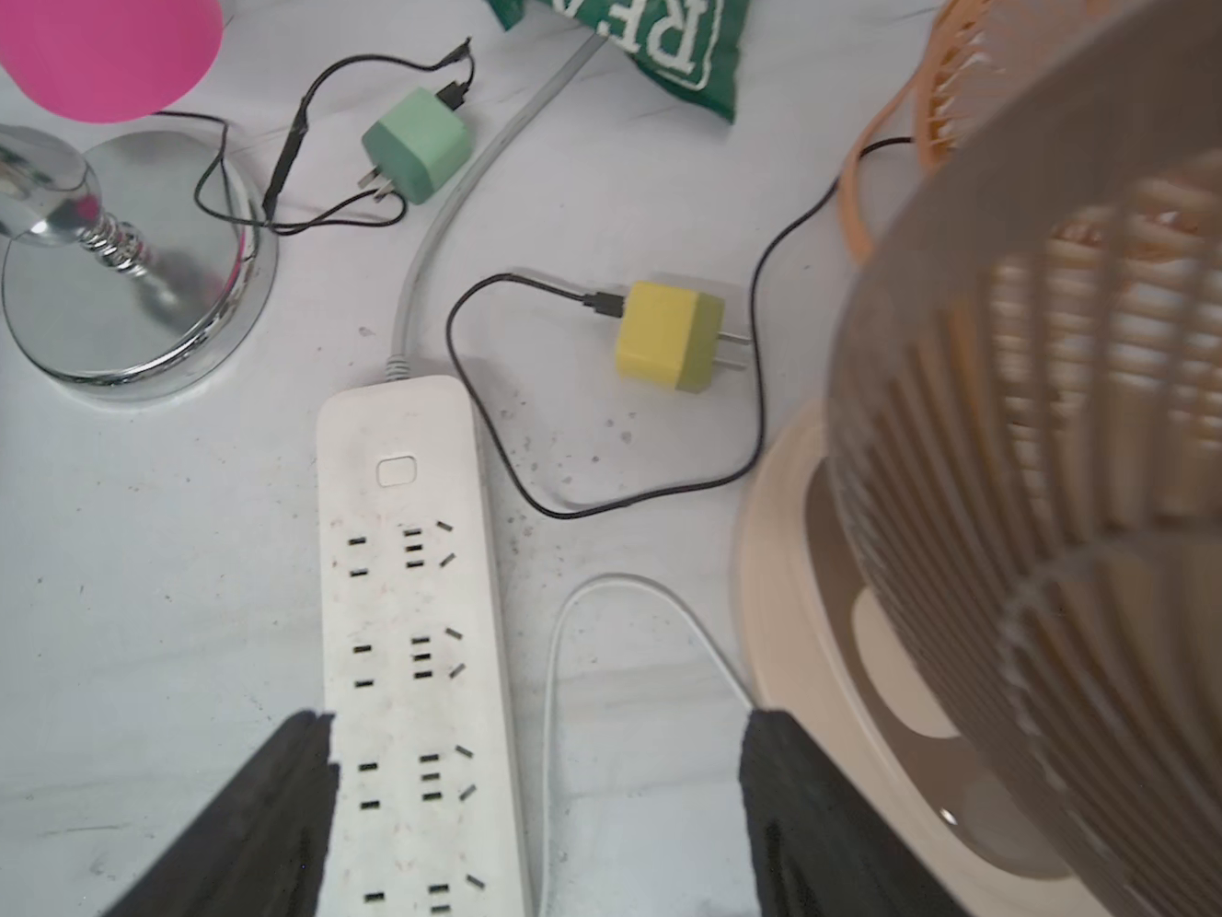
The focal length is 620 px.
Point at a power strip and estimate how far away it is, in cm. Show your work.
Position in the image: (426, 864)
Edge pixels: (324, 659), (502, 659)
Size in the image = 502 - 324 = 178 px
Real size ~ 7.7 cm
Distance from the camera = focal length * real size / size in the image = 620 * 7.7 / 178 = 26.8 cm
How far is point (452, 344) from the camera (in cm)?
30.9
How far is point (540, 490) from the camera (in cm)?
30.3
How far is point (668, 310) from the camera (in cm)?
29.3
